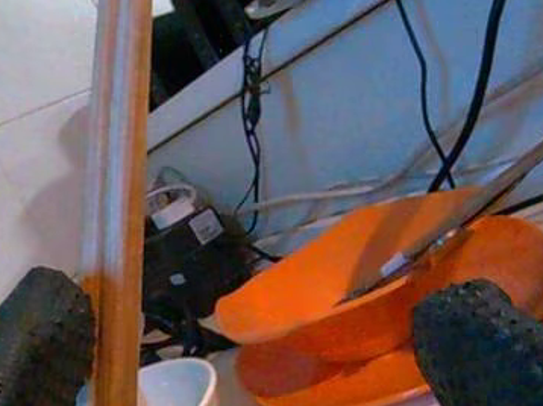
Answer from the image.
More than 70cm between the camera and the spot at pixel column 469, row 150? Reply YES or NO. NO.
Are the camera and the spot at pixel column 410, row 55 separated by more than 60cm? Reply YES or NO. NO.
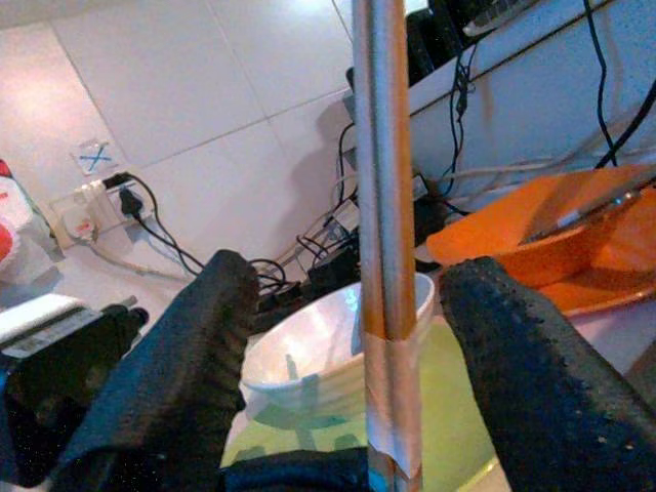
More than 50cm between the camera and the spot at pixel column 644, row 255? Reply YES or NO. NO.
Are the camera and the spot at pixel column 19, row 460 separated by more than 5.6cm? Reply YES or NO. YES.
